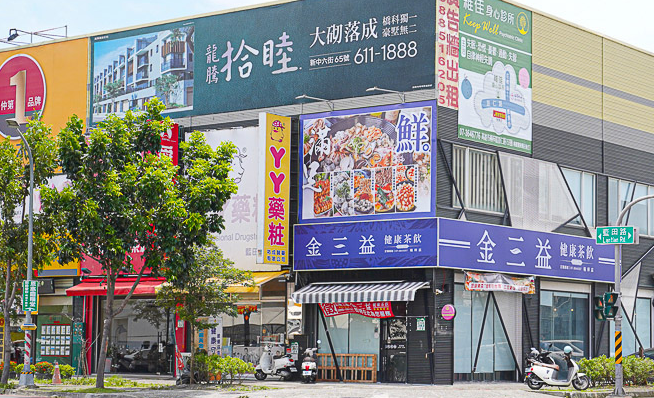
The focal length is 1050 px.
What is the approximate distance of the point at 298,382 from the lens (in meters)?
37.3

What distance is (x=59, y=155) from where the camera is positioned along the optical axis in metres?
33.3

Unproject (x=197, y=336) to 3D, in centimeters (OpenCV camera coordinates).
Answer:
(-487, 518, 3969)

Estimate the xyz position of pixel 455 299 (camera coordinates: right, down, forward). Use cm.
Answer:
(453, 354, 3697)

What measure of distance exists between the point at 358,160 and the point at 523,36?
8461 mm

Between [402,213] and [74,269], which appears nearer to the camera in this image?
[402,213]

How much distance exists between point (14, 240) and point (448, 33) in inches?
654

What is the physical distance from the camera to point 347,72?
3886cm

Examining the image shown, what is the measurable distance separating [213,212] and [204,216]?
278cm

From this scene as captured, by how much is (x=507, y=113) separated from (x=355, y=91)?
19.3 ft

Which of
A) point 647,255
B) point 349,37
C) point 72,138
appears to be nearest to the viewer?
point 72,138

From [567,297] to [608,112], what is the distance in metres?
8.27

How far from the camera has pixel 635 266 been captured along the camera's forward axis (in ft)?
150

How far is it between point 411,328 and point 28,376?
41.8ft

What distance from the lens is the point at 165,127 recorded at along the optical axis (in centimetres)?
3418

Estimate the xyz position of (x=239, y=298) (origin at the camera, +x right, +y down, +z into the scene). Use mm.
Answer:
(-3275, 3726, 39440)

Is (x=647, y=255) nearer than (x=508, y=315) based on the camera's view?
No

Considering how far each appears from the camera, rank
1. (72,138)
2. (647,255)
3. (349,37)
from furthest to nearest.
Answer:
(647,255) > (349,37) > (72,138)

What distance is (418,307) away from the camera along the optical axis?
3624 cm

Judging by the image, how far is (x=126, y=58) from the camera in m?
44.8

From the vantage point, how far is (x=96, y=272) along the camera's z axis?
43.2 metres

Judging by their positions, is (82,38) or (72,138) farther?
(82,38)

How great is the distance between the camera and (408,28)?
37384 millimetres
